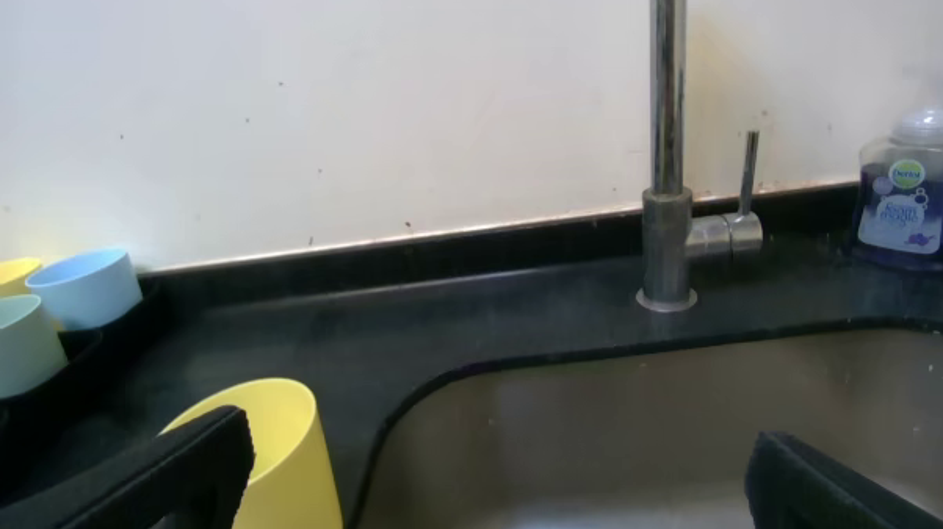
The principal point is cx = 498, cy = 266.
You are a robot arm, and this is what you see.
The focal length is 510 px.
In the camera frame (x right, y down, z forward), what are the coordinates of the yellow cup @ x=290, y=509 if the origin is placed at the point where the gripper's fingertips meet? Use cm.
[-9.2, 7.2, 12.7]
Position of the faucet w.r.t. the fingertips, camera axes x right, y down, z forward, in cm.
[14.2, -5.6, 29.7]
